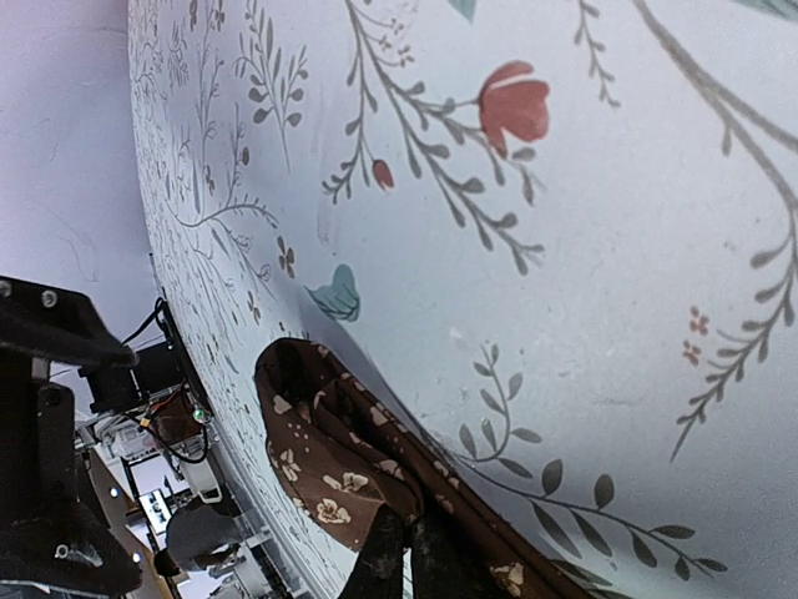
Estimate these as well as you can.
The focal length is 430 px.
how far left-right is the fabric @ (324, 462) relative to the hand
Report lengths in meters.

left: 0.019 meters

